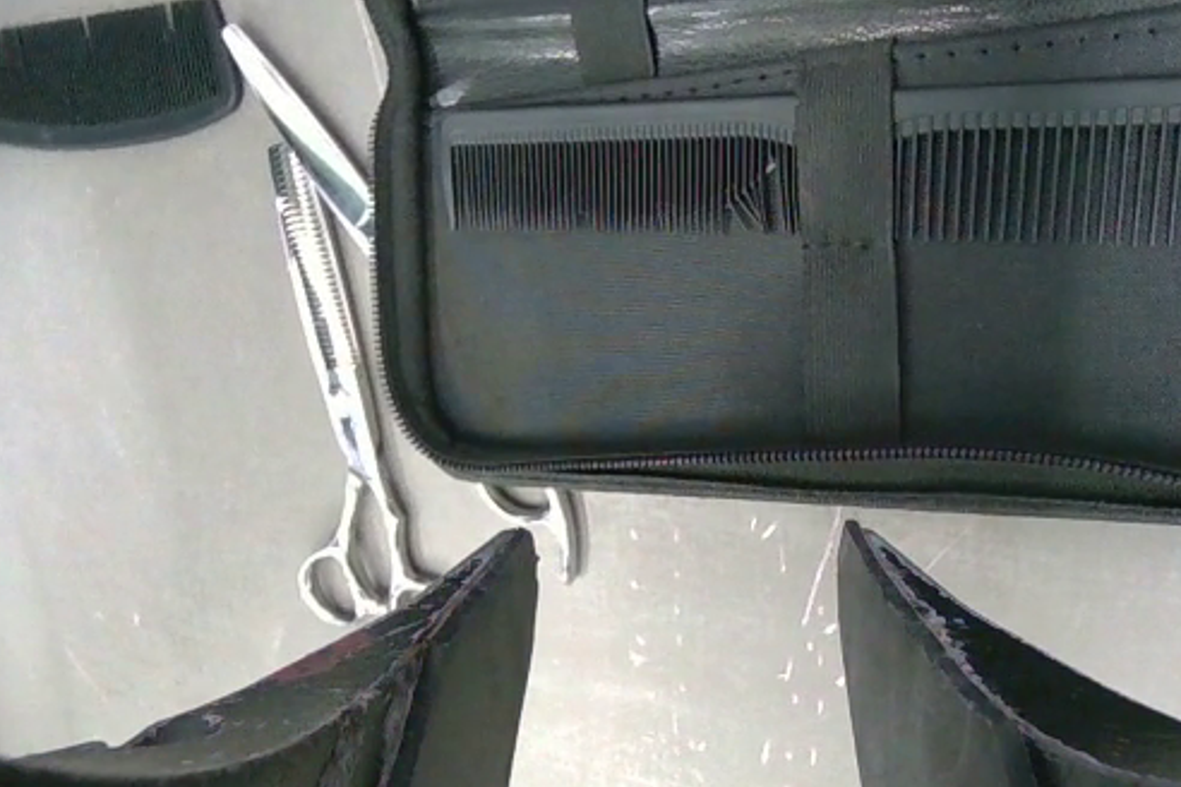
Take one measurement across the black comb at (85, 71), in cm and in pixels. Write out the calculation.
Actual size ~ 3.6 cm
Edges: (77, 17), (97, 147)
Size in the image = sqrt((97 - 77)**2 + (147 - 17)**2) = 132 px
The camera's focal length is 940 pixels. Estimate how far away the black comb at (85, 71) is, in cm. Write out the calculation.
Distance from the camera = focal length * actual size / size in the image = 940 * 3.6 / 132 = 25.6 cm
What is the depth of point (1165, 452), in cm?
17.2
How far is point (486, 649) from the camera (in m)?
0.112
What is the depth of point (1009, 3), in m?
0.167
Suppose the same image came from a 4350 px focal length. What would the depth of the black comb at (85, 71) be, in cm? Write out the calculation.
Distance from the camera = focal length * actual size / size in the image = 4350 * 3.6 / 132 = 118.6 cm
